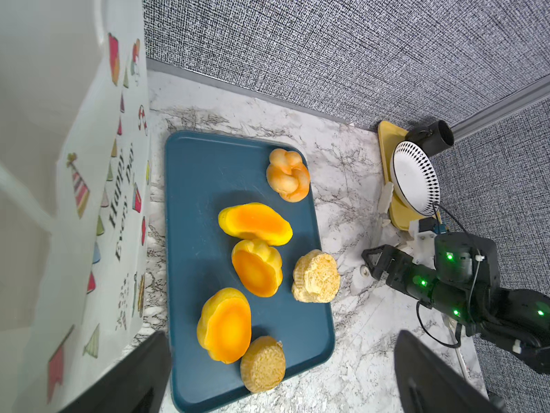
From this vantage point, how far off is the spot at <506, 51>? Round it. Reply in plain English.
49cm from the camera.
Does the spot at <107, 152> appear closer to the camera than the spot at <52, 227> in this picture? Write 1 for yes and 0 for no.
0
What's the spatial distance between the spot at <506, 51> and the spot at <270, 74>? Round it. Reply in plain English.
I get 50cm.
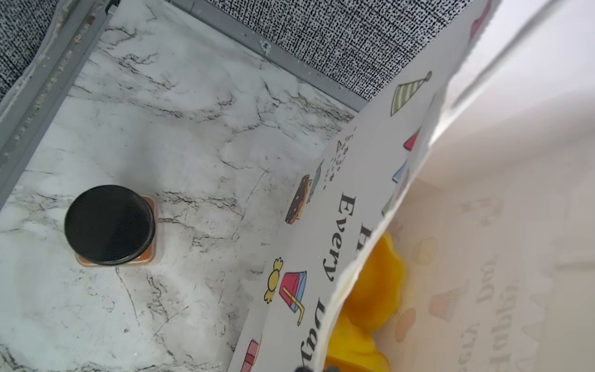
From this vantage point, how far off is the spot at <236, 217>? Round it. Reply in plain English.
30cm from the camera.
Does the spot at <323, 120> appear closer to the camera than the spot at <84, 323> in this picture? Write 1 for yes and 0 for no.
0
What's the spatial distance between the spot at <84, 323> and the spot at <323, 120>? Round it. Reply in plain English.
I get 29cm.
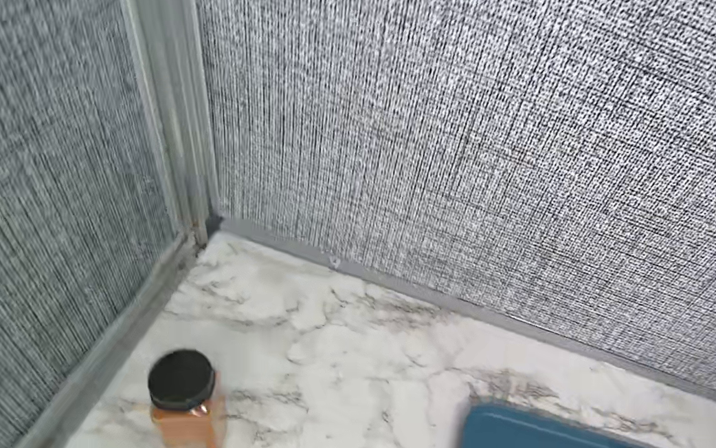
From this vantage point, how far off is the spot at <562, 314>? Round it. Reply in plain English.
54cm from the camera.
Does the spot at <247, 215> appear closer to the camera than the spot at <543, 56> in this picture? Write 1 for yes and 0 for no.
0
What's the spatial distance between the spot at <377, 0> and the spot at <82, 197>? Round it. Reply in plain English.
I get 31cm.
